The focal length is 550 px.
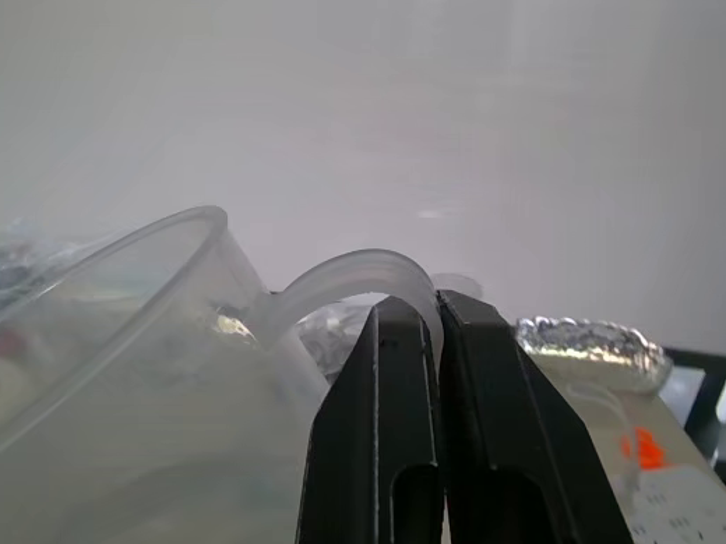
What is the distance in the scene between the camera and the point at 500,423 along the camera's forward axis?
63 mm

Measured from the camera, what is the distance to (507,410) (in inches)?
2.53

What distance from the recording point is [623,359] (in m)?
0.496

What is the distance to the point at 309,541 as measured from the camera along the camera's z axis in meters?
0.056

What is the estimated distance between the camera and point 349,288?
0.098 metres

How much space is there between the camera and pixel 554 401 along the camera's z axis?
0.219ft

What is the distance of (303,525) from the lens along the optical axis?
0.057 m

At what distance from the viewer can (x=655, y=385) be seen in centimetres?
50.4

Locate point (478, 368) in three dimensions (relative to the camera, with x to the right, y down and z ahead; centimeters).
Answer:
(1.4, 1.2, 6.9)

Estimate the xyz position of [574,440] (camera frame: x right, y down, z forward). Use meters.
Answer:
(0.024, 0.019, 0.063)

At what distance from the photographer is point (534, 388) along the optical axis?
2.67 inches
